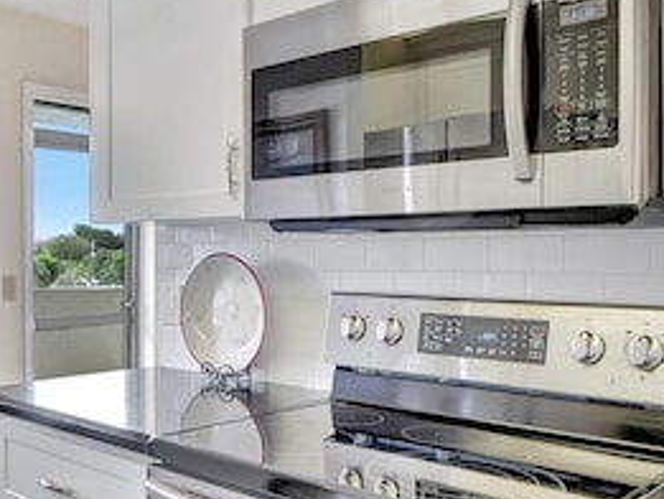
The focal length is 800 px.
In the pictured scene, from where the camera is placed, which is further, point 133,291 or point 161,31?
point 133,291

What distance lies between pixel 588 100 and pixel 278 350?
1.06 metres

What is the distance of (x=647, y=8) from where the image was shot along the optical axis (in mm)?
1306

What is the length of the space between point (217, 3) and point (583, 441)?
122 cm

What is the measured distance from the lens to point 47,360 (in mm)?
3744

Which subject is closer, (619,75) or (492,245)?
(619,75)

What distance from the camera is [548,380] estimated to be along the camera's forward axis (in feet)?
5.27

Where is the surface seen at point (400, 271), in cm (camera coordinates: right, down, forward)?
(15, 5, 190)

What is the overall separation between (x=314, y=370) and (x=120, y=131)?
0.82 meters

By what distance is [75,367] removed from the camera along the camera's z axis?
3.93 metres

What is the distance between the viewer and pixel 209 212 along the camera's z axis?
1879 millimetres

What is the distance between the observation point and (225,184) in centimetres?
184

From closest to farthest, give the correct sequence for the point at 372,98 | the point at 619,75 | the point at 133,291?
the point at 619,75 → the point at 372,98 → the point at 133,291

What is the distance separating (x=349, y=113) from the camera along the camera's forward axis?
1.59m

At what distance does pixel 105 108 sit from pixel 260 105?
0.62m

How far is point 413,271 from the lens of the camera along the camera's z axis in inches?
74.1

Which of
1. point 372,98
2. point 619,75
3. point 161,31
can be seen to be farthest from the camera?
point 161,31

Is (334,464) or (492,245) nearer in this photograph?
(334,464)

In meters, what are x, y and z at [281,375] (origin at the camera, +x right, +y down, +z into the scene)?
(-0.14, 0.33, 2.08)

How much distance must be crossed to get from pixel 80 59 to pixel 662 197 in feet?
10.3

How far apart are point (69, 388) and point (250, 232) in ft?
2.09

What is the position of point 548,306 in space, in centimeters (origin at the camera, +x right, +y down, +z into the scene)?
(41, 11, 165)

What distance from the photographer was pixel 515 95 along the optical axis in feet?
4.37
